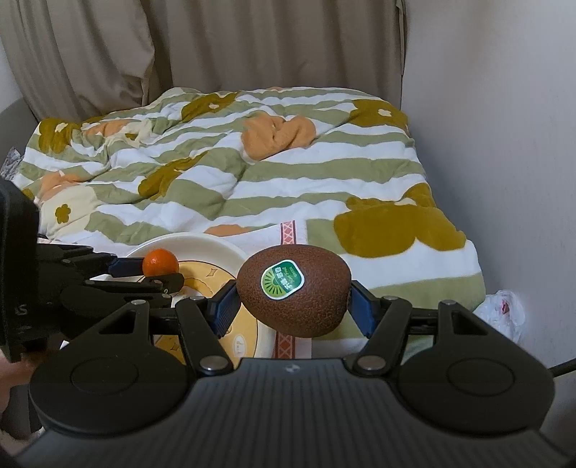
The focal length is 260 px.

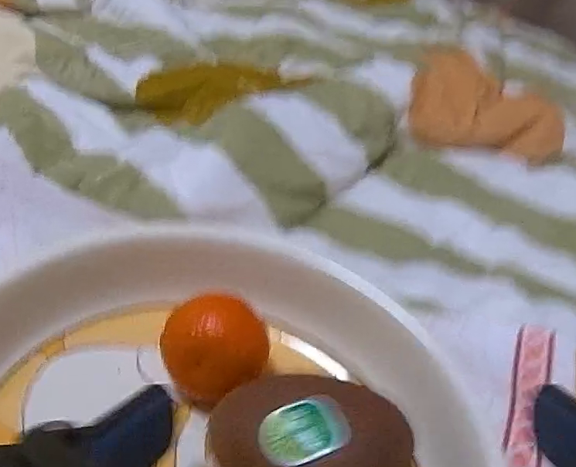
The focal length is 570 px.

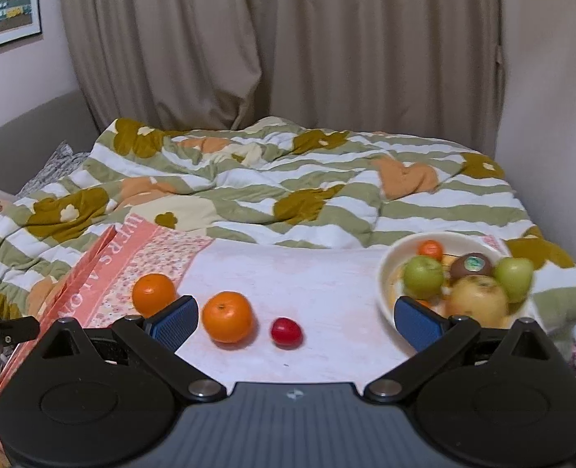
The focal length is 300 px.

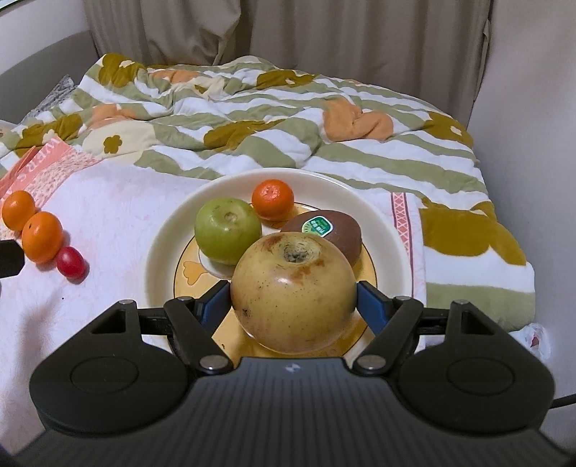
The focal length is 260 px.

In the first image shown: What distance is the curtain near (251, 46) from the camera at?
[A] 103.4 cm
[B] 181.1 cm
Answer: A
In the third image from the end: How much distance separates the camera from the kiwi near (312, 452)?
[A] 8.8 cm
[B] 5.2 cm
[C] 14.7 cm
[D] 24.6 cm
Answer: C
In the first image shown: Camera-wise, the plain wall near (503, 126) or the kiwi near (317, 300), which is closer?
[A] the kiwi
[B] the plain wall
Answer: A
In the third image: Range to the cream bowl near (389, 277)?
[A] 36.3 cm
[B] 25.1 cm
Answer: A
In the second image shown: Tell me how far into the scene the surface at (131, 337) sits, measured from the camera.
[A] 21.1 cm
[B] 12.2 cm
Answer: A
